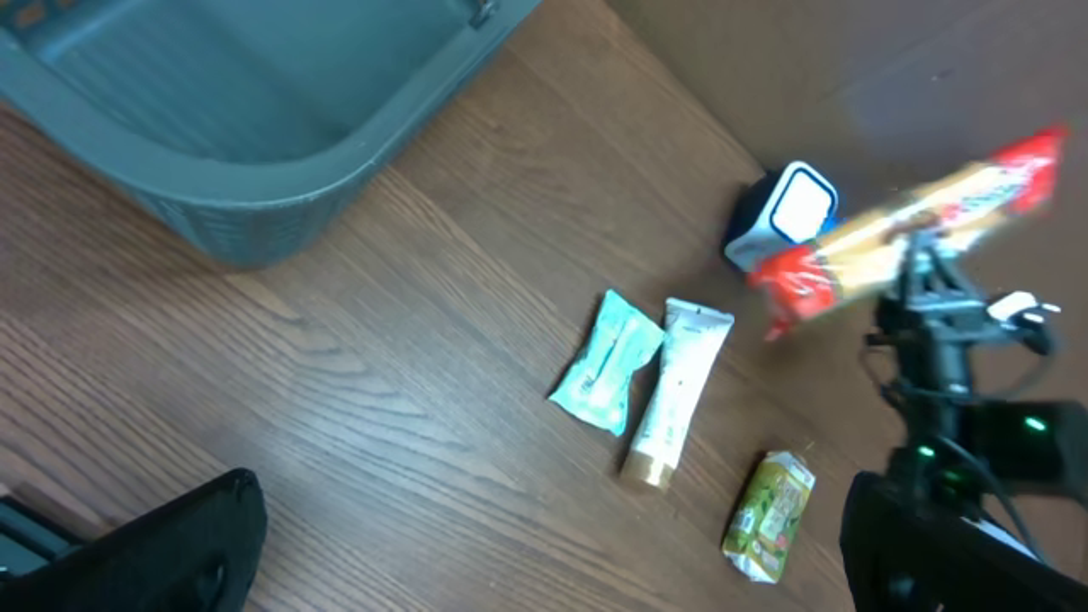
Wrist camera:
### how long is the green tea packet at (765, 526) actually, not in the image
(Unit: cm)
13.5 centimetres

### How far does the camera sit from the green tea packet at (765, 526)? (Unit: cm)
57.9 centimetres

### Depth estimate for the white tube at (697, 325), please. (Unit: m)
0.593 metres

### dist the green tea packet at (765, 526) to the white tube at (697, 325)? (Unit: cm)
22.3 centimetres

